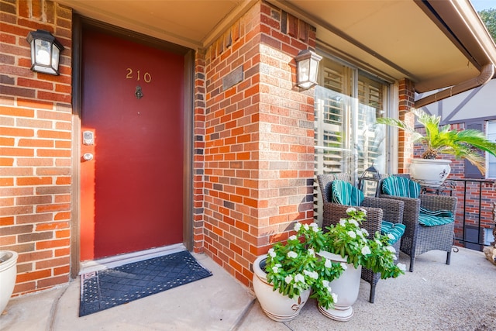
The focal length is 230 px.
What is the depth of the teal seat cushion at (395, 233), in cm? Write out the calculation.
Endpoints: (380, 229), (405, 229)
Physical span: about 21.3 cm
Span in the image = 405 - 380 = 25 px
Distance from the camera = focal length * physical span / span in the image = 230 * 21.3 / 25 = 196.0 cm
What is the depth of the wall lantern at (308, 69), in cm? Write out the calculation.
Endpoints: (308, 49), (308, 89)
Physical span: about 33.0 cm
Span in the image = 89 - 49 = 40 px
Distance from the camera = focal length * physical span / span in the image = 230 * 33.0 / 40 = 189.8 cm
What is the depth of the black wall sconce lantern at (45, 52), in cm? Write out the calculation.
Endpoints: (45, 30), (45, 73)
Physical span: about 31.2 cm
Span in the image = 73 - 30 = 43 px
Distance from the camera = focal length * physical span / span in the image = 230 * 31.2 / 43 = 166.9 cm
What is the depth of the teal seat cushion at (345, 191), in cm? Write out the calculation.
Endpoints: (331, 195), (364, 195)
Physical span: about 31.8 cm
Span in the image = 364 - 331 = 33 px
Distance from the camera = focal length * physical span / span in the image = 230 * 31.8 / 33 = 221.6 cm
